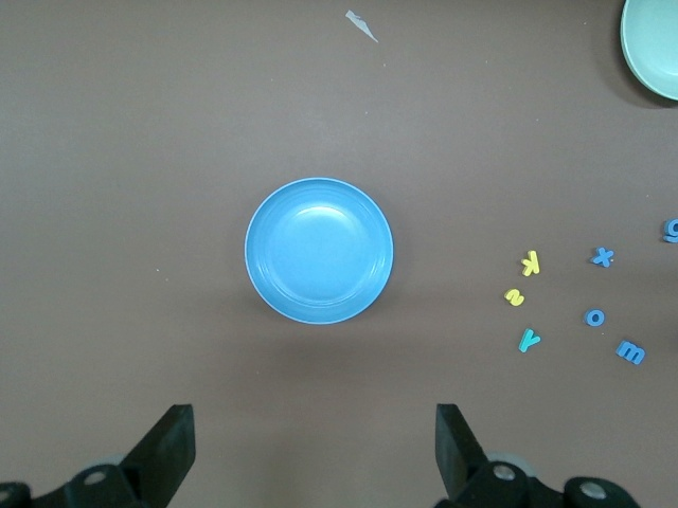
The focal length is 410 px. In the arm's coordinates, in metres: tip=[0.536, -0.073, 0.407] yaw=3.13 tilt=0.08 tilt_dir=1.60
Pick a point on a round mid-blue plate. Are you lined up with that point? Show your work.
Round mid-blue plate: pixel (319, 240)
Spot straight below the gripper: (333, 255)
Error right in the picture ≈ -0.020 m
Error up in the picture ≈ 0.020 m
Picture right, in the arm's axes = (cos(yaw), sin(yaw)) = (cos(3.13), sin(3.13)) = (-1.000, 0.012)
Picture up, in the arm's axes = (-sin(yaw), cos(yaw)) = (-0.012, -1.000)
Move = error right × picture right + error up × picture up = -0.020 × (-1.000, 0.012) + 0.020 × (-0.012, -1.000) = (0.020, -0.020) m
Goal = tip + move = (0.536, -0.073) + (0.020, -0.020) = (0.556, -0.093) m
Length of the move = √(0.020² + (-0.020)²) = 0.028 m
Lined up (within 0.02 m)? 0.028 ≥ 0.02, so no
